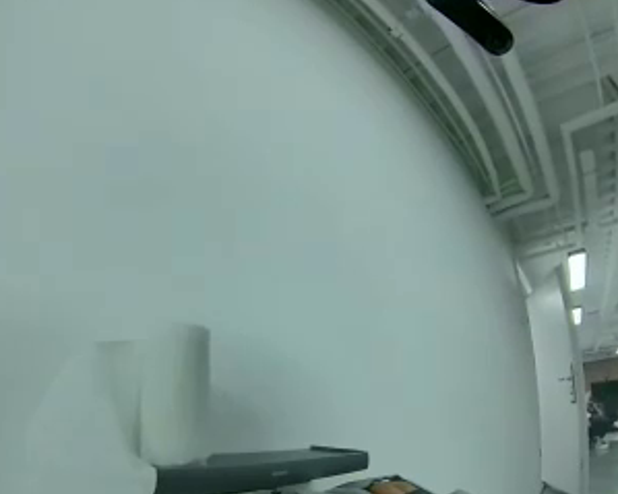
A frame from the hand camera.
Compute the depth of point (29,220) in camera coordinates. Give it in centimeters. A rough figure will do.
23cm
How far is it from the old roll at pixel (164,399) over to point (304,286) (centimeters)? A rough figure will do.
30cm
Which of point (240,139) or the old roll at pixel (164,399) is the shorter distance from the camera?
the old roll at pixel (164,399)
